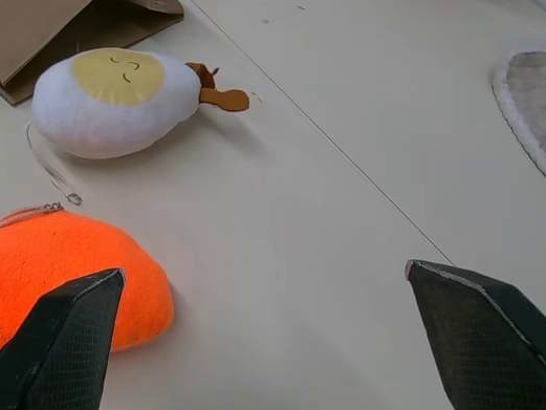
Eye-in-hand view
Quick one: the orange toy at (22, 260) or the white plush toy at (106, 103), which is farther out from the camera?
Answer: the white plush toy
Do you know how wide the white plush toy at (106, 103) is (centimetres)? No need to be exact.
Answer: 6 cm
